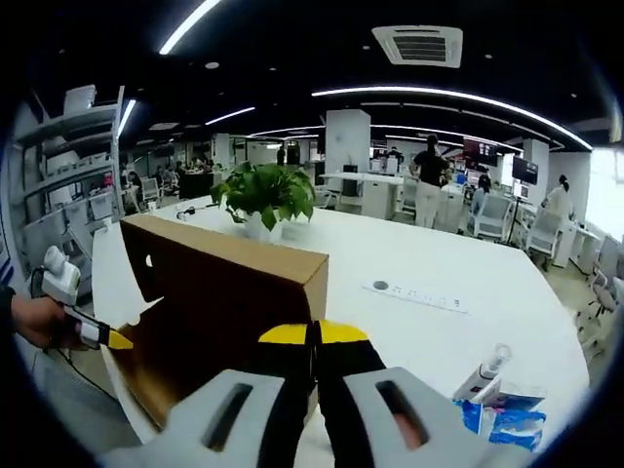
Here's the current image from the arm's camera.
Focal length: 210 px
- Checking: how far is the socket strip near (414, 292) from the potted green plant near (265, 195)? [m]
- around 0.512 m
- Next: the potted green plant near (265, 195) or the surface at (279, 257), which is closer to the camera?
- the surface at (279, 257)
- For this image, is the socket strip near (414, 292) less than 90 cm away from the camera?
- yep
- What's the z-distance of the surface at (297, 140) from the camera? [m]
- around 5.265 m
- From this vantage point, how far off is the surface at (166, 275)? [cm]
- around 23.9 cm
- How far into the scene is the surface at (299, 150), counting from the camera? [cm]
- around 530.2 cm
